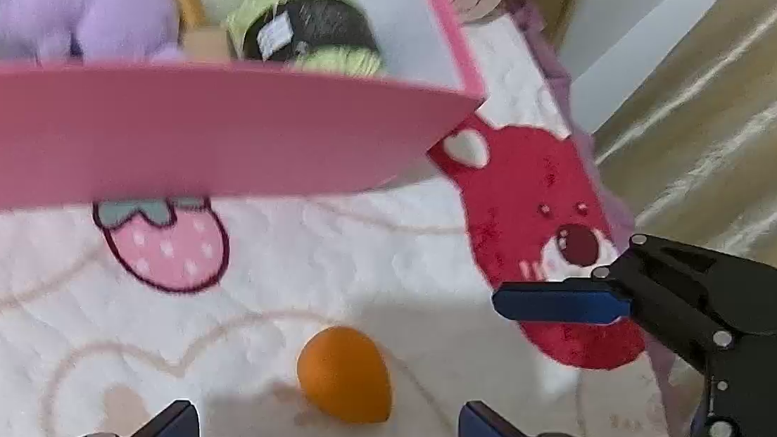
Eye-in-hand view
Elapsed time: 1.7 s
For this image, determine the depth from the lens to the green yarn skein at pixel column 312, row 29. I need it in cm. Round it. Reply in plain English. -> 25 centimeters, roughly.
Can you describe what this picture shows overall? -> A smooth orange object with a pointed end lies on a white blanket decorated with a strawberry and a red bear. Behind it is a pink box holding some soft-looking purple and green items, and black gripper parts reach in from the right and bottom edges. Shiny gold-toned fabric hangs at the right.
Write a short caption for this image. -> Gripper near an orange object on a blanket
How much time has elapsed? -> 1.7 s
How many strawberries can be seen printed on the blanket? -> There is one strawberry printed on the blanket.
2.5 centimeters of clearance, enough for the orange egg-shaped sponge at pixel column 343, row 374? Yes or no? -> No.
